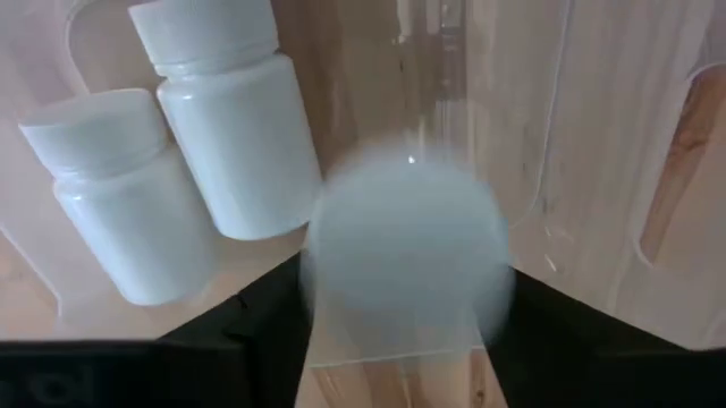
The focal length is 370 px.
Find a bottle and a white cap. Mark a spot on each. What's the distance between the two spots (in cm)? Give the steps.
Bottle: at (230, 100), depth ≈ 9.4 cm
White cap: at (94, 130), depth ≈ 10.2 cm
Offset in the image plane ≈ 4.2 cm
Depth offset = 10.2 − 9.4 = 0.8 cm
Straight-line distance = √(offset in the image plane² + depth offset²) = √(4.2² + 0.8²) = 4.3 cm
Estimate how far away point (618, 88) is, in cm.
14.1
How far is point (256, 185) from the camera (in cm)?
10.8
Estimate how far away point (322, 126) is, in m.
0.143
